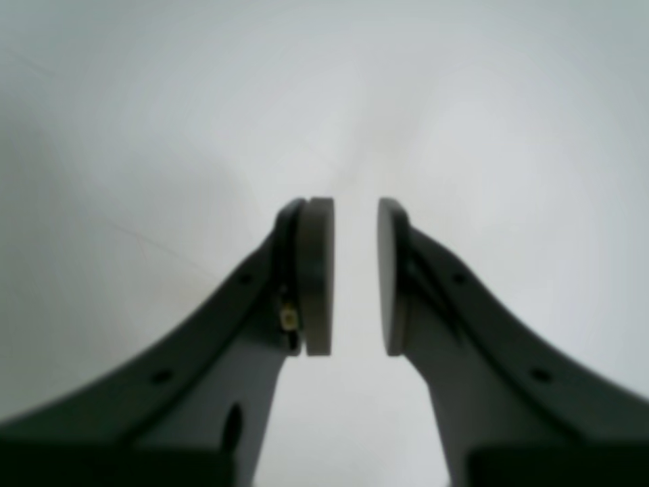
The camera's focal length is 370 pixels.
i need the depth for point (x=345, y=292)
I need it in centimetres. Answer: approximately 20.3 centimetres
Please tell me the depth of point (x=388, y=375) as seen from the camera. I need it in centimetres. Answer: approximately 19.8 centimetres
How much farther into the scene does point (x=32, y=184) lie than point (x=238, y=291) in centimetres? Answer: approximately 11.4 centimetres
What's the camera's distance to point (x=582, y=157) in centimetres? Answer: approximately 22.4 centimetres
dist point (x=32, y=184) to point (x=646, y=293) in centimetres? Answer: approximately 35.2 centimetres
How much distance separates the camera from point (x=441, y=206) in centimetres? Answer: approximately 21.2 centimetres
Check whether the distance from the camera to point (x=646, y=293) exceeds 9 centimetres. Reply YES or NO. Answer: YES
